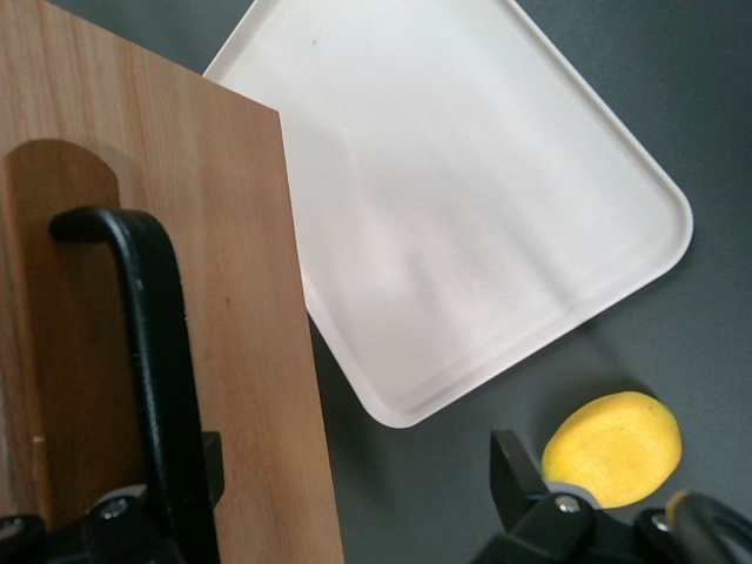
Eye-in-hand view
[request] fingertips to the yellow fruit seen at (617, 447) under 10 inches?
[reply] yes
[request] how far left-right is the pale tray seen at (478, 206) relative to the hand
I need it in inches.
[reply] From here, 3.1 inches right.
[request] In the camera on the hand, the pale tray seen at (478, 206) is how much up or down from the gripper center line, in inches?
[reply] Just 3.4 inches up.
